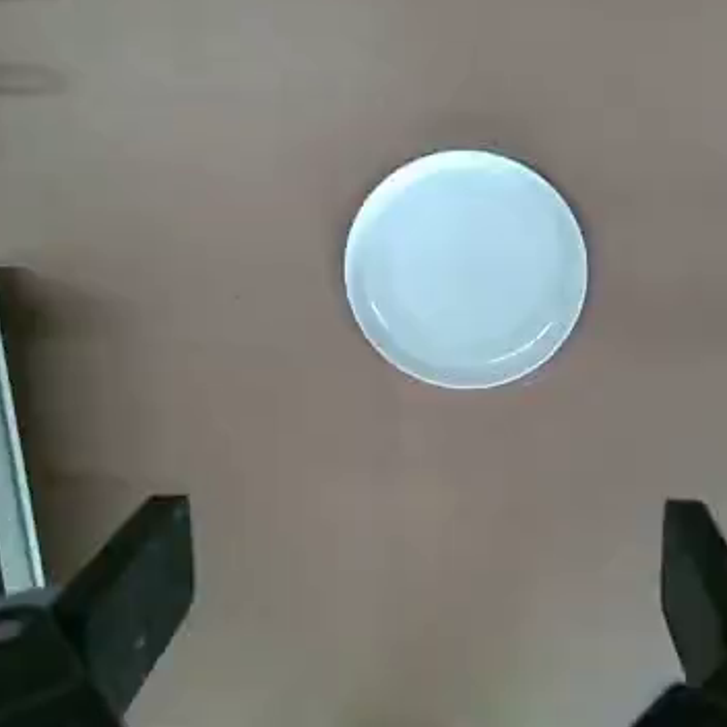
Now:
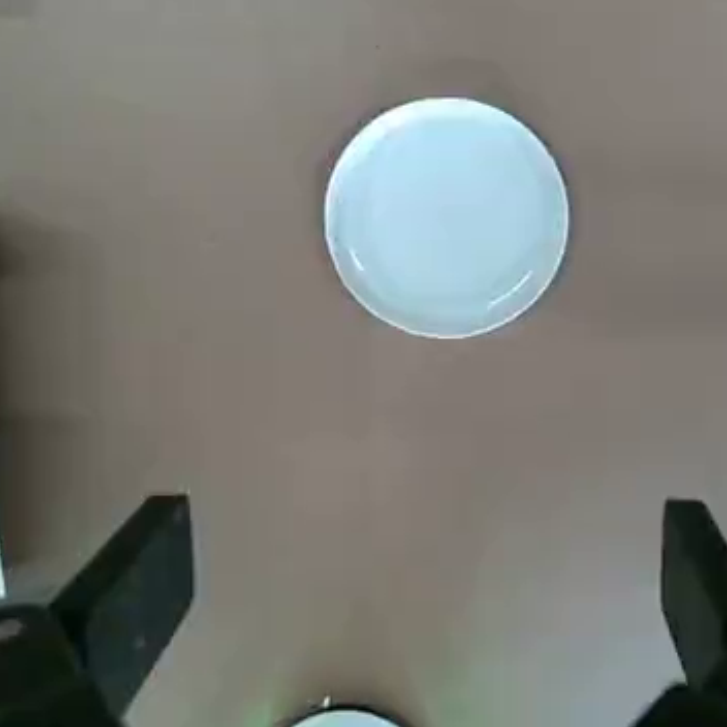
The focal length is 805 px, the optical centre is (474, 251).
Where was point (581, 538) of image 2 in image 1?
[619, 588]
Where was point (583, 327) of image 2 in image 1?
[609, 373]
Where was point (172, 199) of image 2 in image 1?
[200, 261]
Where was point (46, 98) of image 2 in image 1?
[80, 170]
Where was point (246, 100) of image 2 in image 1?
[266, 162]
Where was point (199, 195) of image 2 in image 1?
[225, 256]
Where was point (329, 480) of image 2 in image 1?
[362, 532]
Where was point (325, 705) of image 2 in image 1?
out of view
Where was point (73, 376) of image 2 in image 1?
[114, 435]
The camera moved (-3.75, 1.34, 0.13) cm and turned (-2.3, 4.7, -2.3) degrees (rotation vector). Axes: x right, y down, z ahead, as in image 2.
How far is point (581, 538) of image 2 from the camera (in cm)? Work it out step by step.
Match in image 1: (619, 588)
Lens distortion: small
With the camera's turn undone = (619, 588) rotated by (2.3, -4.7, 2.3) degrees = (537, 551)
Parallax in x = 537 - 581 = -44 px
Pixels from centre = 537 - 474 = 63 px
Depth = (focal length · move right - pixels from centre · move ahead) / parallax = (805 · (-3.75) - 63 · 0.13) / (-44) = (-3018.75 - 8.19) / (-44) = -3026.94 / (-44) = 68.8 cm
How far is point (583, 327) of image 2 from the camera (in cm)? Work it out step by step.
Match in image 1: (609, 373)
Lens distortion: small
With the camera's turn undone = (609, 373) rotated by (2.3, -4.7, 2.3) degrees = (537, 343)
Parallax in x = 537 - 583 = -46 px
Pixels from centre = 537 - 474 = 63 px
Depth = (focal length · move right - pixels from centre · move ahead) / parallax = (805 · (-3.75) - 63 · 0.13) / (-46) = (-3018.75 - 8.19) / (-46) = -3026.94 / (-46) = 65.8 cm
